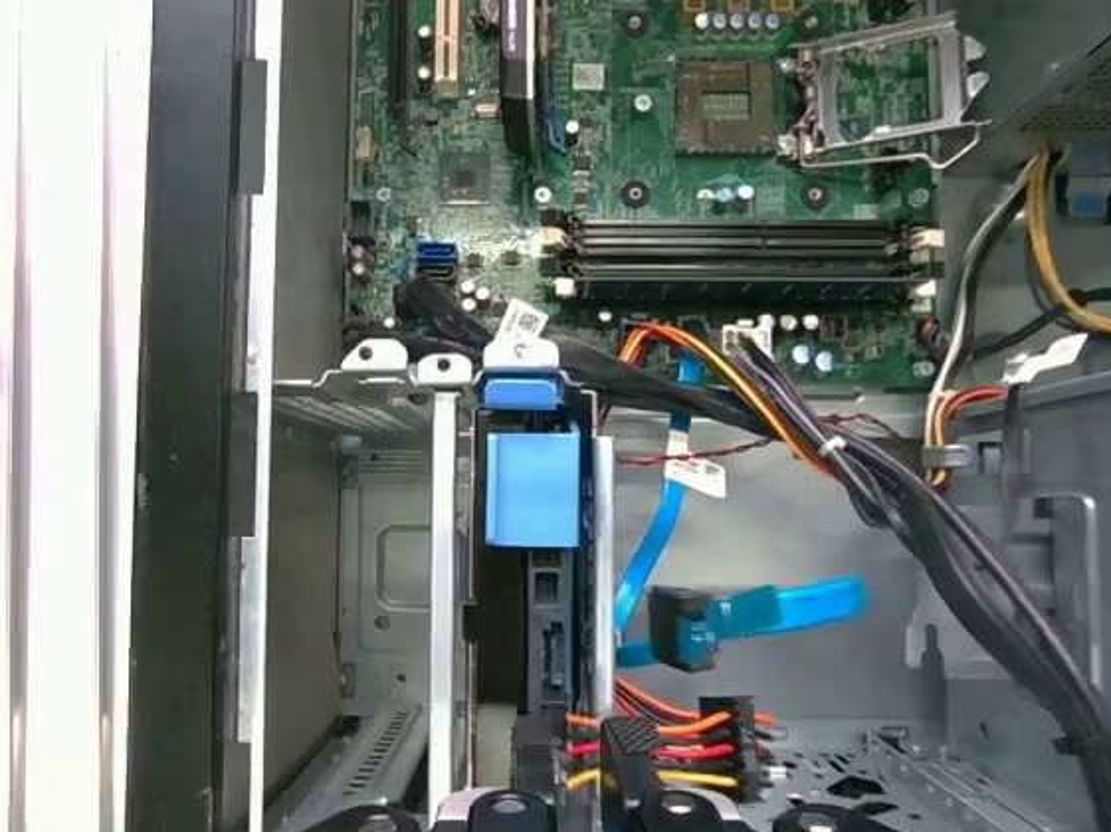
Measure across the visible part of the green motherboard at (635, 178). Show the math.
Actual size ≈ 24.1 cm
Edge pixels: (351, 178), (929, 178)
Size in the image = 929 - 351 = 578 px
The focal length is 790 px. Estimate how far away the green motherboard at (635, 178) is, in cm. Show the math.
Distance from the camera = focal length · actual size / size in the image = 790 · 24.1 / 578 = 32.9 cm
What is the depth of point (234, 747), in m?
0.17
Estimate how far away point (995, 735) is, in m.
0.29
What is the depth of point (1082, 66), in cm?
25.3
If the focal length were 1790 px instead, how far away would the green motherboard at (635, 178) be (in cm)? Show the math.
Distance from the camera = focal length · actual size / size in the image = 1790 · 24.1 / 578 = 74.6 cm
